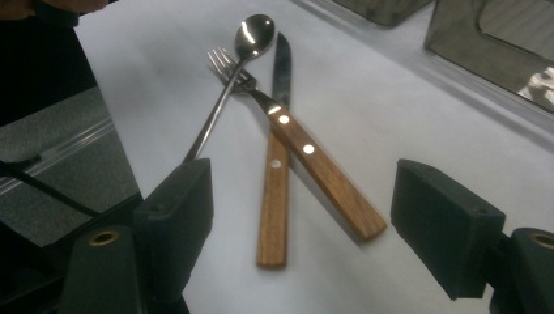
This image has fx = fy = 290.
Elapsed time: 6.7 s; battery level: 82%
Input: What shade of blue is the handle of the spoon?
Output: It isn't blue; it's silver metal.
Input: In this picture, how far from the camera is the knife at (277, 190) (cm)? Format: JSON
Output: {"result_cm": 16.8}
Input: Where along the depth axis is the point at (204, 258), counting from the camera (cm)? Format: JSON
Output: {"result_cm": 16.3}
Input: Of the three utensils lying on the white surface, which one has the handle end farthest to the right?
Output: It is a fork with a wooden handle.
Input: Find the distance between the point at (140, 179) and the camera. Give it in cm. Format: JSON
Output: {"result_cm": 20.2}
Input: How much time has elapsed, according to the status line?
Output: The elapsed time is 6.7 s.
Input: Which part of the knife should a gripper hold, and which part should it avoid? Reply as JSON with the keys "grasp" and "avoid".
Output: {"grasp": "handle", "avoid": "blade"}
